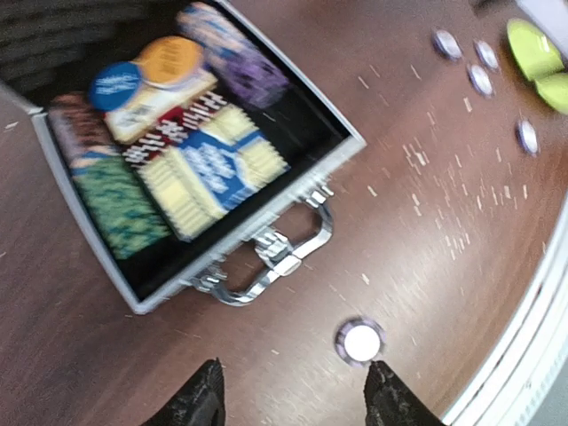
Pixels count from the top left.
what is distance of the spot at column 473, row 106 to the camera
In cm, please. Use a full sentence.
Relative to the camera, the spot at column 473, row 106 sits at a depth of 27.5 cm.

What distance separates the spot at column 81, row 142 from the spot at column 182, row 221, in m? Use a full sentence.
The straight-line distance between the spot at column 81, row 142 and the spot at column 182, row 221 is 0.103 m.

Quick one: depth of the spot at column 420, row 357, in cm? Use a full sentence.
Looking through the camera, the spot at column 420, row 357 is about 22.5 cm away.

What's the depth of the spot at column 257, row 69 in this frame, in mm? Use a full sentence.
From the lens, the spot at column 257, row 69 is about 204 mm away.

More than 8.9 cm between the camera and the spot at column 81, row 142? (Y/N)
Y

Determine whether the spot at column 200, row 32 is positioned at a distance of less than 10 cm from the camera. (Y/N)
N

